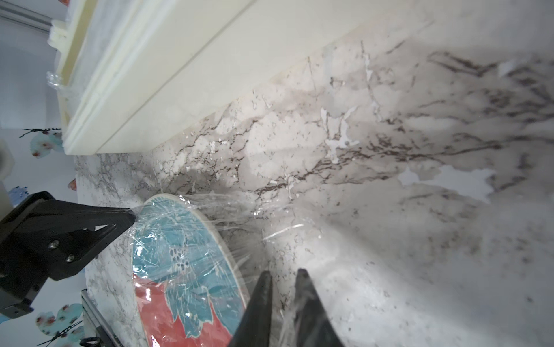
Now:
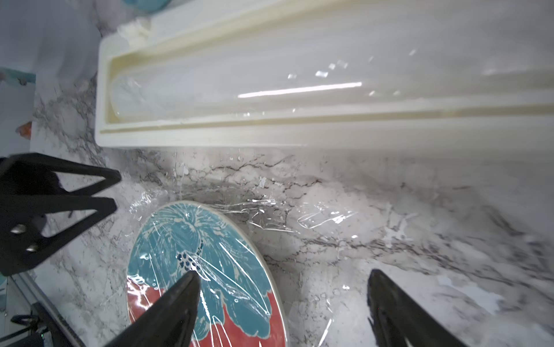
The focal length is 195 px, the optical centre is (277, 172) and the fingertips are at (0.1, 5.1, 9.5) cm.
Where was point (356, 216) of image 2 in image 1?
[296, 141]
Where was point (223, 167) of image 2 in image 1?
[183, 148]
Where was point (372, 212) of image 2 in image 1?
[310, 129]
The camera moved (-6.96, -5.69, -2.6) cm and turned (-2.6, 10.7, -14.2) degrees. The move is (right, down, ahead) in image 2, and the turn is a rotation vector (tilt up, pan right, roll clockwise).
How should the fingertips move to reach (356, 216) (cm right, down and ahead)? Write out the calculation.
Match in image 1: (296, 141)
Lens distortion: small
Without the rotation = (296, 141) rotated by (2.6, -10.7, 14.2) degrees = (268, 133)
Disparity in x = 268 − 356 = -88 px
Pixels from centre = 268 − 277 = -9 px
Depth = (focal length × move right − pixels from centre × move ahead) ÷ disparity = (195 × (-6.96) − (-9) × (-2.6)) ÷ (-88) = (-1357.2 − 23.4) ÷ (-88) = -1380.6 ÷ (-88) = 15.7 cm
Right of the camera ≈ 6.4 cm
Down from the camera ≈ 3.3 cm
From the fingertips = (right, down, depth) − fingertips = (6.4, 3.3, 15.7) − (0.1, 5.1, 9.5) = (6.3, -1.8, 6.2) cm
Between the fingers? no
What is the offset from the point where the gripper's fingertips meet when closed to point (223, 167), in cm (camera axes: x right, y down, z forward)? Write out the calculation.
Match in image 1: (183, 148)
Lens distortion: small
Without the rotation = (183, 148) rotated by (2.6, -10.7, 14.2) degrees = (144, 106)
Disparity in x = 144 − 223 = -79 px
Pixels from centre = 144 − 277 = -133 px
Depth = (focal length × move right − pixels from centre × move ahead) ÷ disparity = (195 × (-6.96) − (-133) × (-2.6)) ÷ (-79) = (-1357.2 − 345.8) ÷ (-79) = -1703 ÷ (-79) = 21.6 cm
Right of the camera = (x − centre x) × depth ÷ focal length = (223 − 277) × 21.6 ÷ 195 = -6.0 cm
Down from the camera = (y − centre y) × depth ÷ focal length = (167 − 172) × 21.6 ÷ 195 = -0.6 cm
From the fingertips = (right, down, depth) − fingertips = (-6.0, -0.6, 21.6) − (0.1, 5.1, 9.5) = (-6.1, -5.7, 12.1) cm
Between the fingers? no
